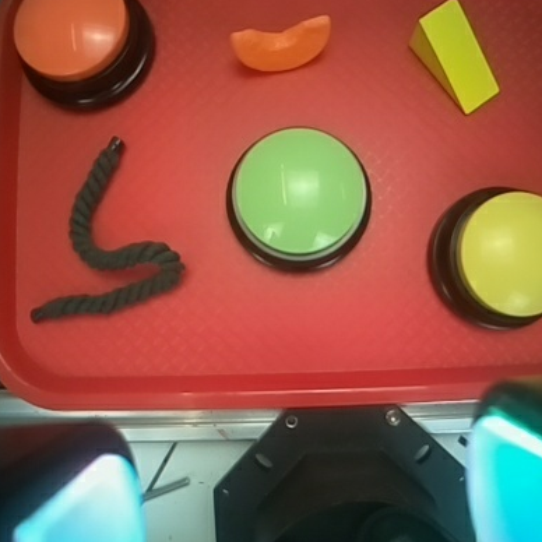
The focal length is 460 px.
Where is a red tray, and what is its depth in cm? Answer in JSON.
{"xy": [305, 366], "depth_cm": 29.5}
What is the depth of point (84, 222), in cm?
29.2
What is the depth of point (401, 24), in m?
0.306
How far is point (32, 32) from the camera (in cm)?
26.7
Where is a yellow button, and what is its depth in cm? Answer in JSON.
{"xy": [516, 254], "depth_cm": 26.7}
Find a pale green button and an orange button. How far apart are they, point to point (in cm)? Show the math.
Pale green button: pixel (299, 196), depth ≈ 27.3 cm
Orange button: pixel (73, 24), depth ≈ 26.6 cm
Offset across the image ≈ 17.3 cm
Depth offset = 27.3 - 26.6 = 0.7 cm
Total distance = sqrt(offset across the image^2 + depth offset^2) = sqrt(17.3^2 + 0.7^2) = 17.3 cm
